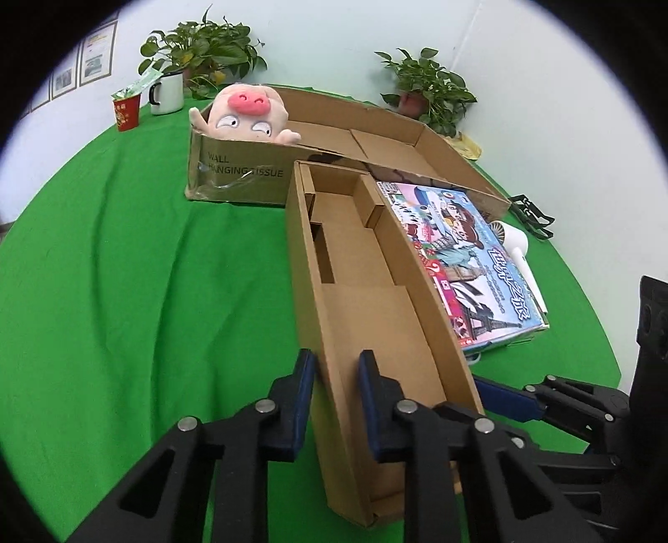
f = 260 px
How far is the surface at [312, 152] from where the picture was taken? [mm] Somewhere near 192 mm.
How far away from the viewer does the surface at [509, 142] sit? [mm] Around 578 mm.
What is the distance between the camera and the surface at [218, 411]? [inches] I'd estimate 4.5 in.
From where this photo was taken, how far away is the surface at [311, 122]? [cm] Estimated at 42.9 cm.
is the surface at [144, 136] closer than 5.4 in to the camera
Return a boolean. False
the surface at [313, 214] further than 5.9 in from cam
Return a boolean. True
